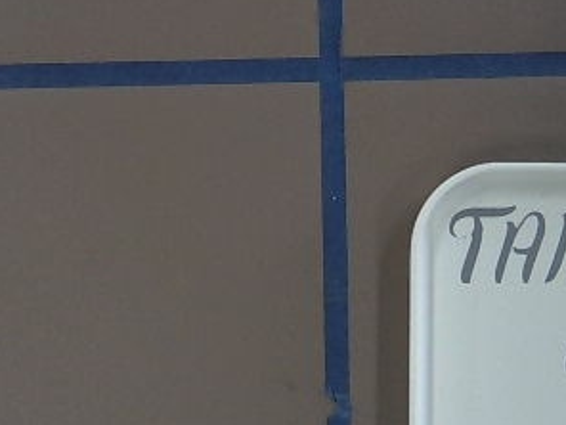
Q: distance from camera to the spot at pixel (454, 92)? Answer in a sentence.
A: The estimated depth of the spot at pixel (454, 92) from the camera is 36.3 centimeters.
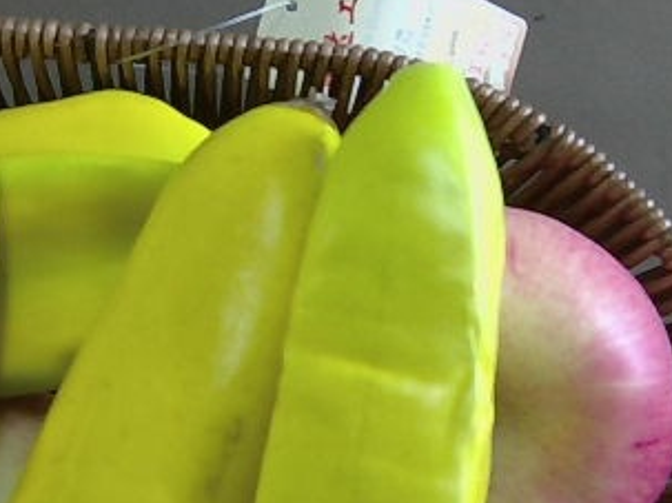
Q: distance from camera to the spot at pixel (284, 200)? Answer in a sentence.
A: The estimated depth of the spot at pixel (284, 200) from the camera is 17.9 centimeters.
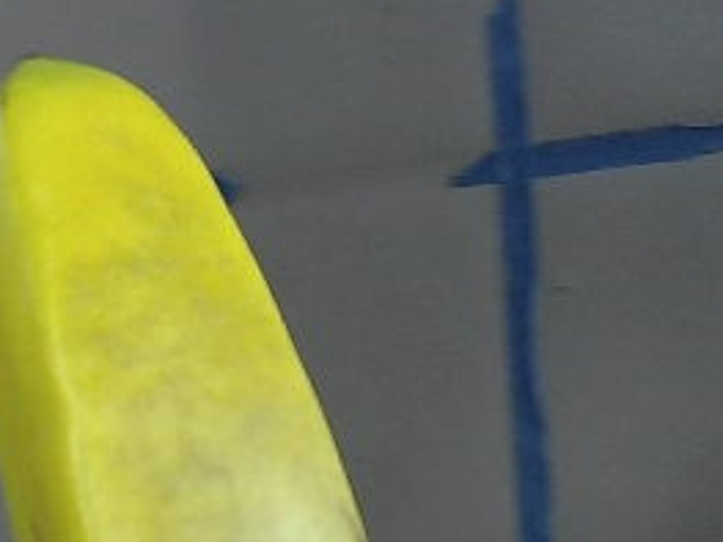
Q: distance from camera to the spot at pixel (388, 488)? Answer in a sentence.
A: The estimated depth of the spot at pixel (388, 488) from the camera is 38.2 centimeters.
